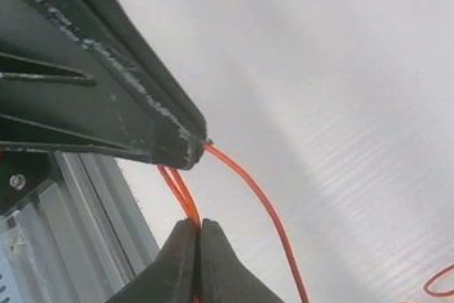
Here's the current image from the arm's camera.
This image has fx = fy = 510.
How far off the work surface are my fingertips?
18.5 centimetres
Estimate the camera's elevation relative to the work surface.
32.1 centimetres
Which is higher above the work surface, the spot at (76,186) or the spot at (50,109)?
The spot at (50,109)
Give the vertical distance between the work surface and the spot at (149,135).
20.4 centimetres
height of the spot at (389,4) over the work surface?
0.0 centimetres
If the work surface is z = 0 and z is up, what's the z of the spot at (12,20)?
23.2 centimetres
